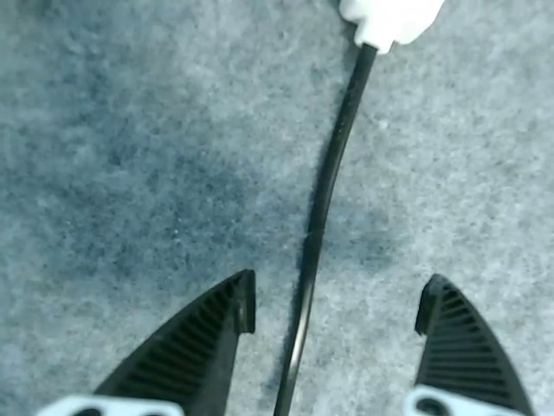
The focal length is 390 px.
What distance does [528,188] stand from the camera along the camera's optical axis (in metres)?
0.138

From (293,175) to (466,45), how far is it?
0.074 m

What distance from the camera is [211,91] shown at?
0.126 metres

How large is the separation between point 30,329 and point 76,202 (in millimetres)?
43

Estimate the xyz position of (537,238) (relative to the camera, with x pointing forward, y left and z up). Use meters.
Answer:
(0.139, -0.089, -0.011)

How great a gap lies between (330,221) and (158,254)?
5.8 centimetres

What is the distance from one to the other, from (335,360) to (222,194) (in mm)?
68

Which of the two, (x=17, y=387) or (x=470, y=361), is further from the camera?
(x=17, y=387)

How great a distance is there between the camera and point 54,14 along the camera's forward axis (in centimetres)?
12.1

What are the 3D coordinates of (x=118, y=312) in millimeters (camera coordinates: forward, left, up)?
(127, 55, -34)

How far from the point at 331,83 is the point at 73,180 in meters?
0.089

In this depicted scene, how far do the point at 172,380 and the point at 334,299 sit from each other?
66 millimetres

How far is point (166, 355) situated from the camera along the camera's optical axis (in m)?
0.085

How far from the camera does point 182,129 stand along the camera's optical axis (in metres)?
0.126

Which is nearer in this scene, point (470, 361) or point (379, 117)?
point (470, 361)

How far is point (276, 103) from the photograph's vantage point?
128 mm

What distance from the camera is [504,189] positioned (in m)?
0.137

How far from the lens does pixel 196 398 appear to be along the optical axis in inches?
3.12

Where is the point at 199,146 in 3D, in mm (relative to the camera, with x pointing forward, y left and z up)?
(127, 29, 20)

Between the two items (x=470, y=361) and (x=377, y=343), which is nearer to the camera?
(x=470, y=361)

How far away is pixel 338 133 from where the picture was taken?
0.128 m
